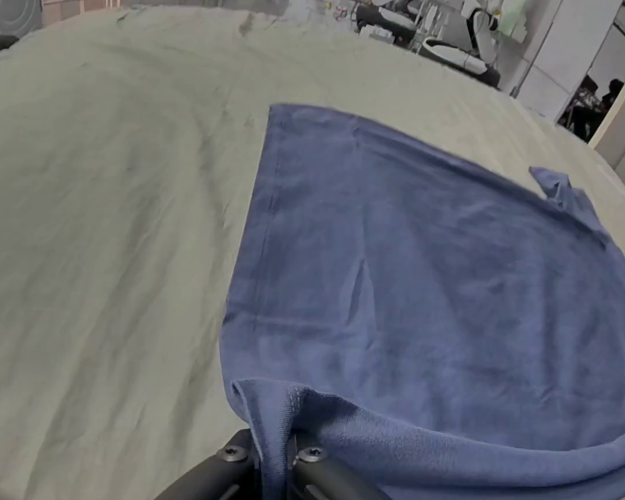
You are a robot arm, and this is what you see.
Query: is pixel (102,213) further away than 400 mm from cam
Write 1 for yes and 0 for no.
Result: 0
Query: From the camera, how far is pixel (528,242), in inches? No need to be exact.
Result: Around 13 in.
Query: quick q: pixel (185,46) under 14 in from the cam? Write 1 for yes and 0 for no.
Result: 0
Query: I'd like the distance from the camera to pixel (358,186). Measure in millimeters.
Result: Around 301 mm.
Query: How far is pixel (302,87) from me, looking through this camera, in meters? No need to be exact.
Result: Around 0.44 m.
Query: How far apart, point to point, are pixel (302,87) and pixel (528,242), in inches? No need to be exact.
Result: Around 14 in.
